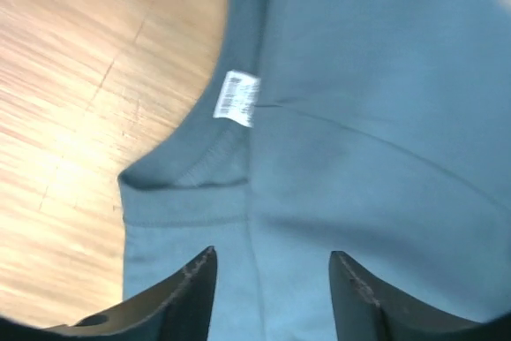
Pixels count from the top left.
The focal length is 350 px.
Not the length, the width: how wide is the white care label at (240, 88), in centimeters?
approx. 2.0cm
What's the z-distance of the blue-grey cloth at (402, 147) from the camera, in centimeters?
approx. 21.5cm
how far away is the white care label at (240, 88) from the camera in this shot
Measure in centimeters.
approx. 19.0cm
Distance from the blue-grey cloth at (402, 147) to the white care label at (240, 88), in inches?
approx. 4.1in
